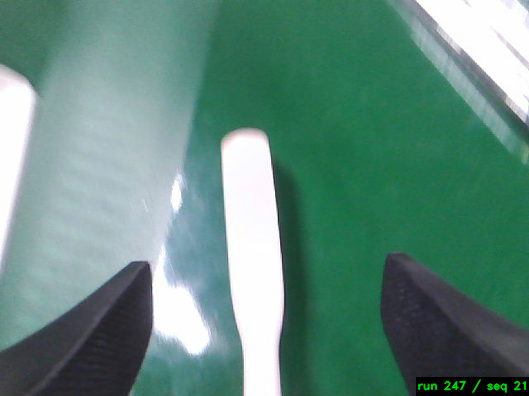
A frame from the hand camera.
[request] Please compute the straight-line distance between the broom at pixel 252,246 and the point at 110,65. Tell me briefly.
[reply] Somewhere around 25.5cm.
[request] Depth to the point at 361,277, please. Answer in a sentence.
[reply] The depth is 33.0cm.
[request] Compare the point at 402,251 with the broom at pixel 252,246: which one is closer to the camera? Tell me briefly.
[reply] Looks like the broom at pixel 252,246.
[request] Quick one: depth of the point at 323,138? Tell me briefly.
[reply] Roughly 37.4cm.
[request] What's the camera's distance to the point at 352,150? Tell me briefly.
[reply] Somewhere near 36.7cm.
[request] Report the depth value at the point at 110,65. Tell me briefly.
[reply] Close to 41.6cm.
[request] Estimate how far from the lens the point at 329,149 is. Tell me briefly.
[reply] About 37.0cm from the camera.
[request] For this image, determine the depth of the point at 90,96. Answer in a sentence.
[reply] It's about 40.6cm away.
